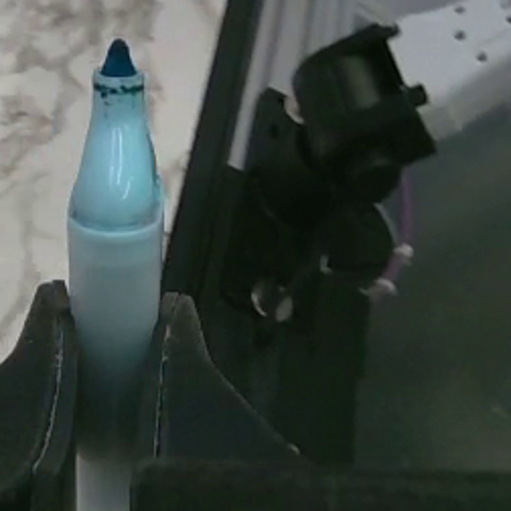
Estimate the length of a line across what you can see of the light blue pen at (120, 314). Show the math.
True size ≈ 1.3 cm
Endpoints: (74, 314), (157, 314)
Size in the image = 157 − 74 = 83 px
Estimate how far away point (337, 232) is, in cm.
58.3
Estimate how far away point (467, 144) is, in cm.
72.4
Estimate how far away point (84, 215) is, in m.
0.11
